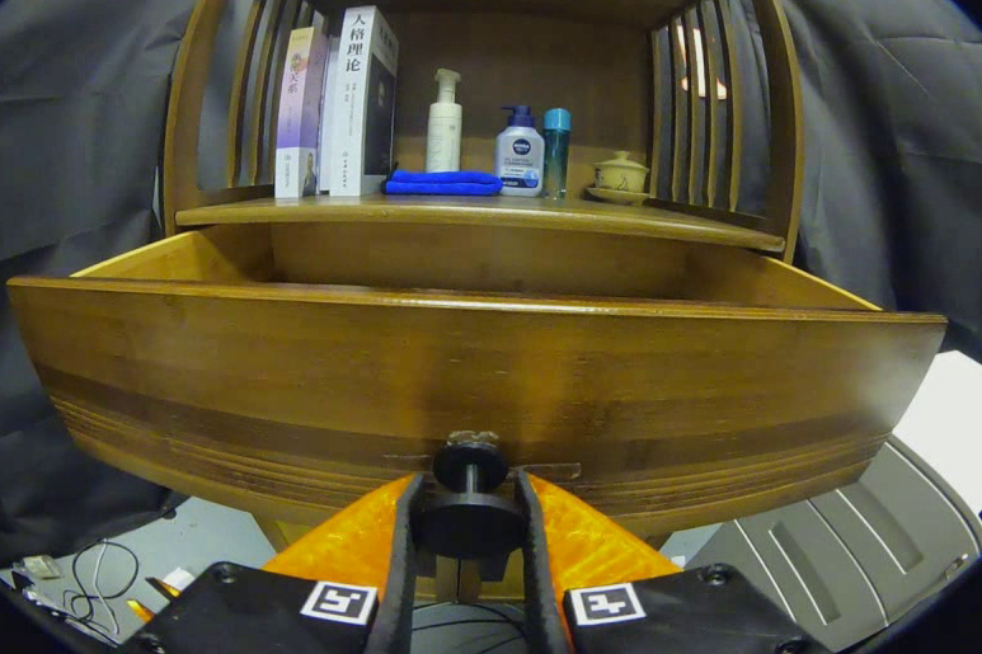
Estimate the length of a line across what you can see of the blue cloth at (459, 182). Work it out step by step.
Physical span ≈ 13.4 cm
Edges: (388, 181), (501, 183)
Span in the image = √((501 − 388)² + (183 − 181)²) = 113 px
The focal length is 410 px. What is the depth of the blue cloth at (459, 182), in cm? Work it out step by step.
Distance = focal length × physical span ÷ span in the image = 410 × 13.4 ÷ 113 = 48.6 cm
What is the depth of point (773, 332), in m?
0.128
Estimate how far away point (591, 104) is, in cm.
57.8
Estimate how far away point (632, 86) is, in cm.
56.3
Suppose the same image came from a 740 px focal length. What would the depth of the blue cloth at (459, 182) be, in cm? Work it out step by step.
Distance = focal length × physical span ÷ span in the image = 740 × 13.4 ÷ 113 = 87.8 cm
